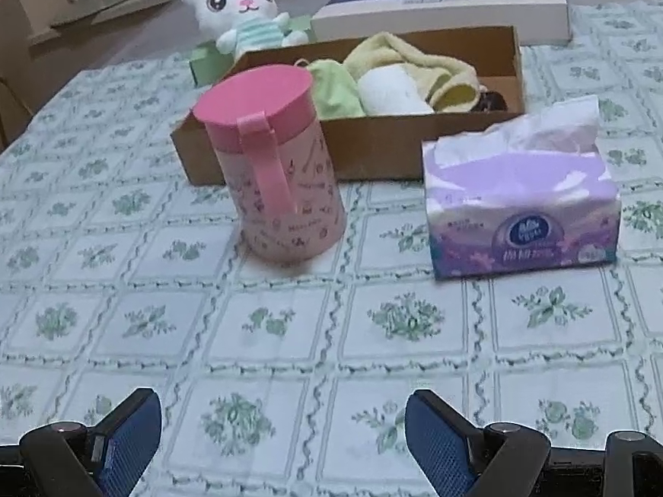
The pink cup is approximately eighty millimetres in width.
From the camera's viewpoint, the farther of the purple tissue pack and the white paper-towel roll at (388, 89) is the white paper-towel roll.
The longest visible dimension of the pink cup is one hundred fifty-eight millimetres.
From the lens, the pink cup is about three hundred seventy-six millimetres away.
